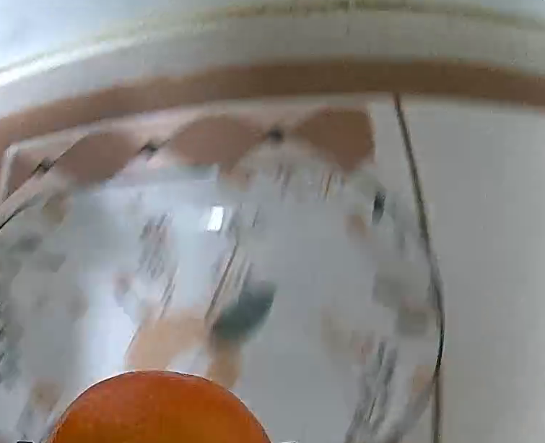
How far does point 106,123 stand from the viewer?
29.7 centimetres

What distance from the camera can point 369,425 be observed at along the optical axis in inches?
7.41

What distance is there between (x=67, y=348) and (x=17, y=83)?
0.666ft

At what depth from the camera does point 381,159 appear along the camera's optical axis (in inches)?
10.38

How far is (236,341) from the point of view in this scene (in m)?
0.218

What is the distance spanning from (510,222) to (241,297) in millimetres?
167

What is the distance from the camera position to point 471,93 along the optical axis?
0.280 m

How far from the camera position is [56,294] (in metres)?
0.237

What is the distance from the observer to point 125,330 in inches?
8.87

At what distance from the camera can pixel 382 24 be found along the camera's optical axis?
26.2 centimetres

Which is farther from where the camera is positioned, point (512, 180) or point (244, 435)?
point (512, 180)

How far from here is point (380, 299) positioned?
217 mm

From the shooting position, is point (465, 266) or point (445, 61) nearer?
point (465, 266)

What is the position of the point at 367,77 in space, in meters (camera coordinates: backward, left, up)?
(-0.290, -0.068, 0.099)

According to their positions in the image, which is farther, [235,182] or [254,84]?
[254,84]

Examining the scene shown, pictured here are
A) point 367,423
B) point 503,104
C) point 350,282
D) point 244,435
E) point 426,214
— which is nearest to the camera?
point 244,435

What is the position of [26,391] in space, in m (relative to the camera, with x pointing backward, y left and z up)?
(-0.213, 0.139, -0.094)

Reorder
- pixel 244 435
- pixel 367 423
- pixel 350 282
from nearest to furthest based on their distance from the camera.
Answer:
pixel 244 435
pixel 367 423
pixel 350 282

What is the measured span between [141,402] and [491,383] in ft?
0.630

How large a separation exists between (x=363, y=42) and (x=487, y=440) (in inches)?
9.51

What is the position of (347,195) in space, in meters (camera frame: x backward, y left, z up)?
(-0.230, -0.039, 0.014)

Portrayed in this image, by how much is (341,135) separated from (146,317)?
0.160 m

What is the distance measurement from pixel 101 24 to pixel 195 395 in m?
0.260
